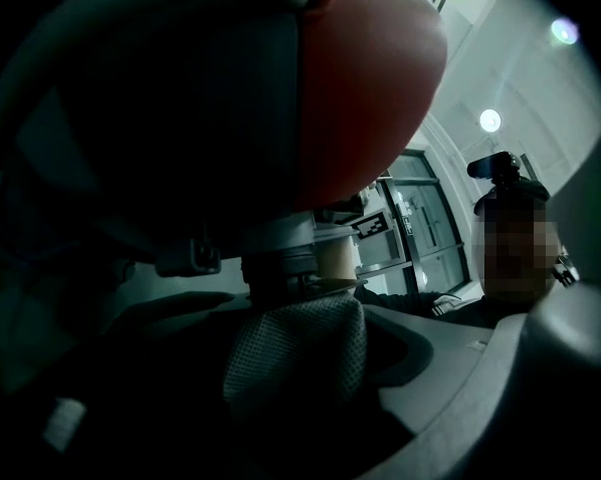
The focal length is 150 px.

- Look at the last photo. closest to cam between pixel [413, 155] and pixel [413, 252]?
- Pixel [413, 252]
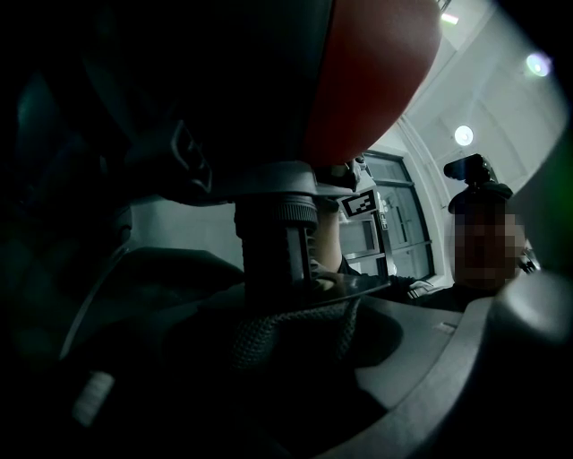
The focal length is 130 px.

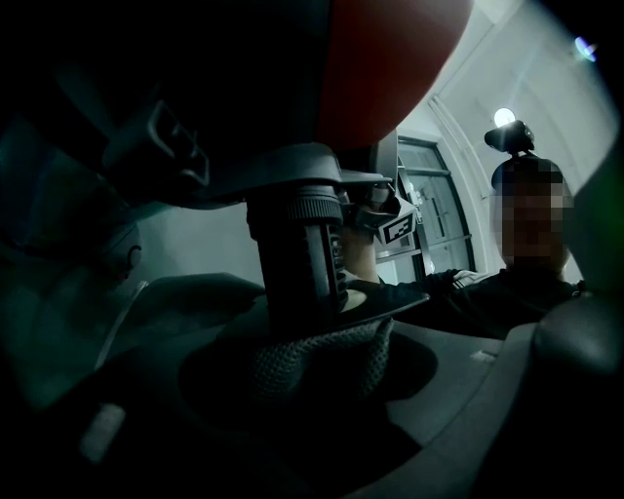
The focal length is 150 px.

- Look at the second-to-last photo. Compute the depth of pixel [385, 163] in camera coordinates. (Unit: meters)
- 3.05m
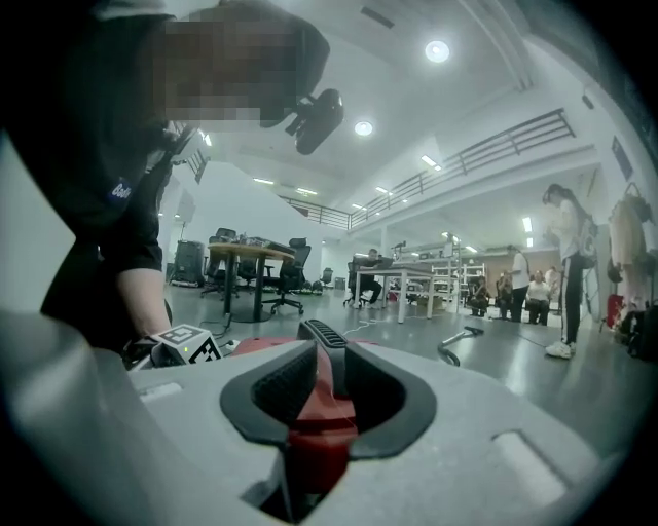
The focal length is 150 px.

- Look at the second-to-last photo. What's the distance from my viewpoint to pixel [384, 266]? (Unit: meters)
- 2.22m
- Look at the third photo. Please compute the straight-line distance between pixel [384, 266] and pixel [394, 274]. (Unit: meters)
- 0.24m
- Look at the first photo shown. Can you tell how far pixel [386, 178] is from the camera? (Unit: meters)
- 2.57m
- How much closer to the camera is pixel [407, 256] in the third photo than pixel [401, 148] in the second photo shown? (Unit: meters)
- 0.48m
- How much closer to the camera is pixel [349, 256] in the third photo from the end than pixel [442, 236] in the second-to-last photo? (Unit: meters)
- 0.39m
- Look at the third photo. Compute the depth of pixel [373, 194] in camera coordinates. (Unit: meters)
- 0.17m
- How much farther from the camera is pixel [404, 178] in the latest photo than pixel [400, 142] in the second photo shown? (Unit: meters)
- 3.12m
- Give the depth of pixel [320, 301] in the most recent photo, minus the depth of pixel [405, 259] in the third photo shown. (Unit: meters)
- 0.97m
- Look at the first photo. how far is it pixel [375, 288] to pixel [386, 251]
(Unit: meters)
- 0.62m
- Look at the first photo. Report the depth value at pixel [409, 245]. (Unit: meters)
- 2.30m
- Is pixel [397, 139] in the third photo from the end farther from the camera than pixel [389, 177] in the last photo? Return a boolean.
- False
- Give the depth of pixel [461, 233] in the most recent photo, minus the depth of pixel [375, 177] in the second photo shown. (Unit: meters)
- 1.31m
